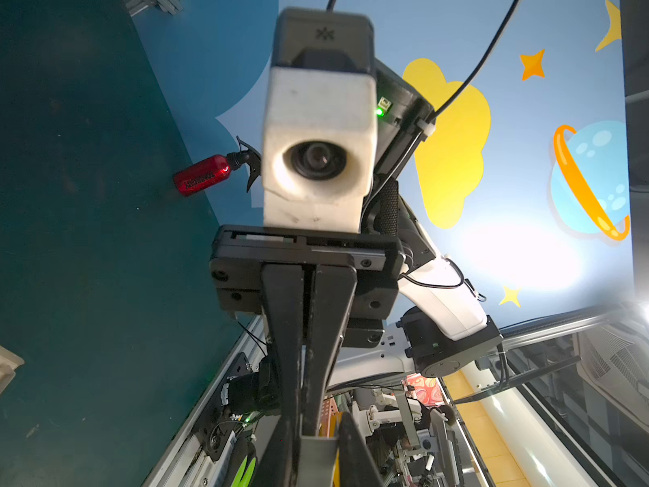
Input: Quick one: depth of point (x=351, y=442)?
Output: 7.4 cm.
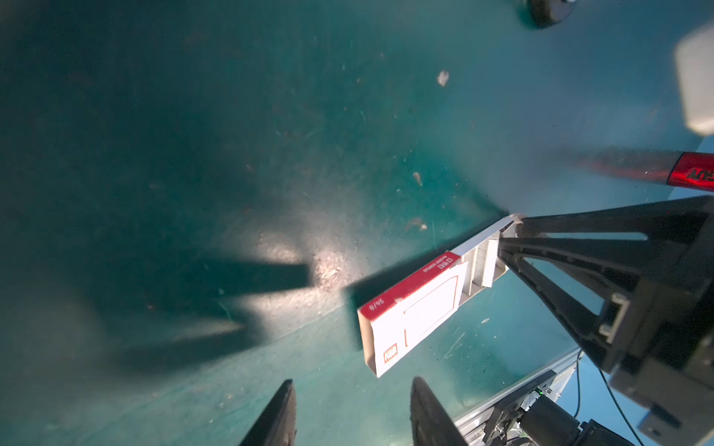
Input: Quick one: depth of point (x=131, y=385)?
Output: 8.4 cm.
